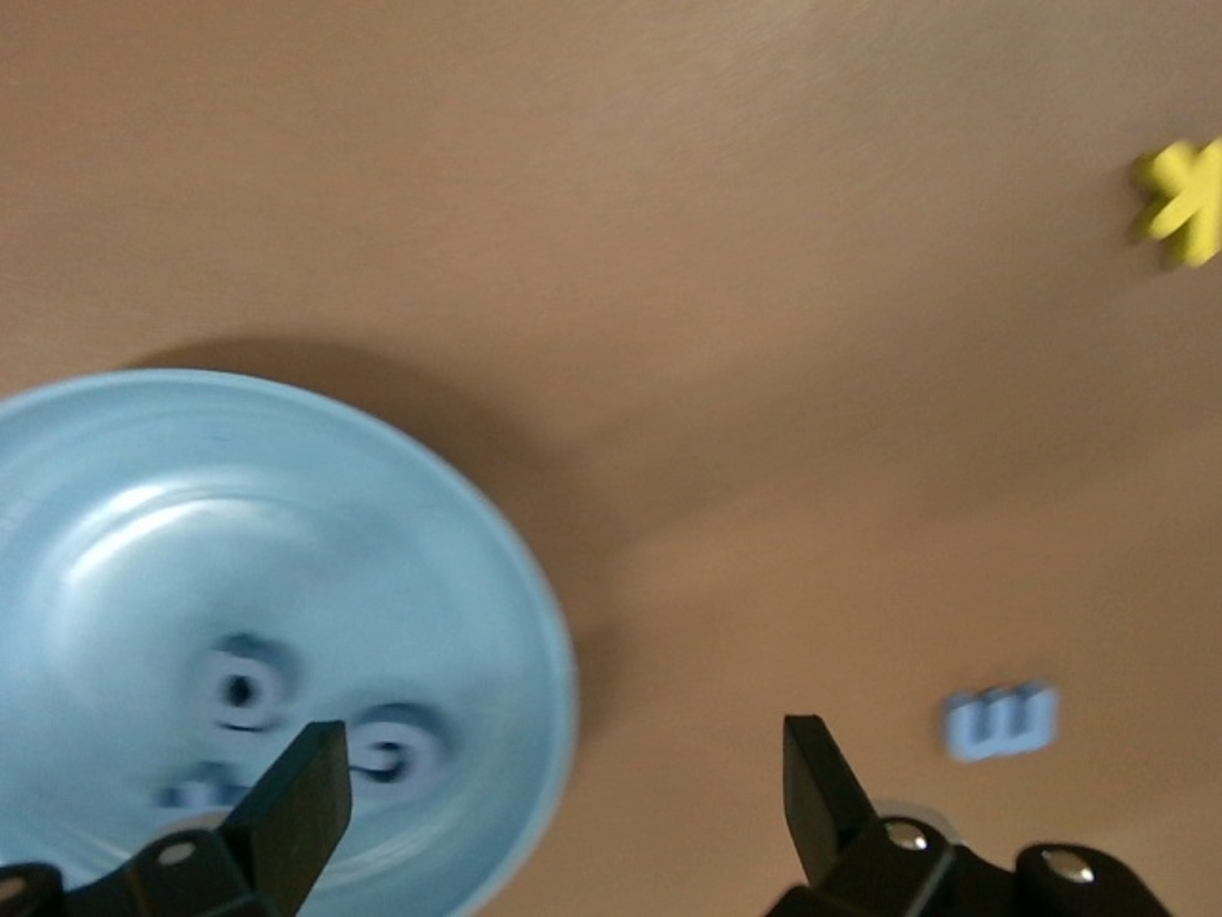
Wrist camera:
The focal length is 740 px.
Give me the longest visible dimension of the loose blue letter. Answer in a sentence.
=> I'd say 1.6 inches.
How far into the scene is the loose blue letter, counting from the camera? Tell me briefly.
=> Estimated at 10.2 inches.
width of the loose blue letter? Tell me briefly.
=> Somewhere near 1.0 inches.
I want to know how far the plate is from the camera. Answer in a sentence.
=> The depth is 8.4 inches.
